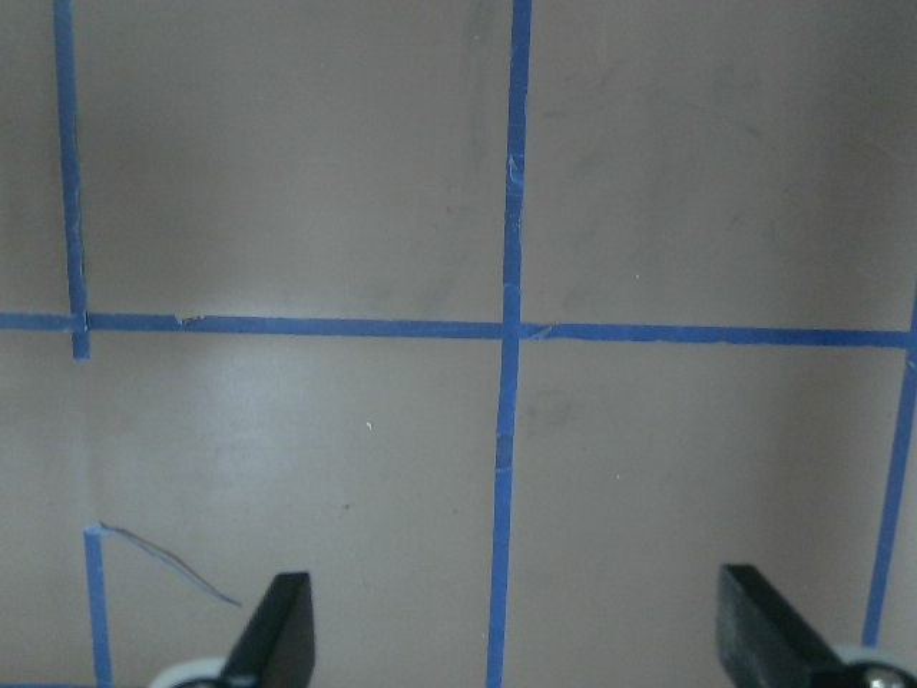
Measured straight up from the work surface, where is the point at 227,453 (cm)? Relative to the work surface, the height of the point at 227,453 is 0.0 centimeters.
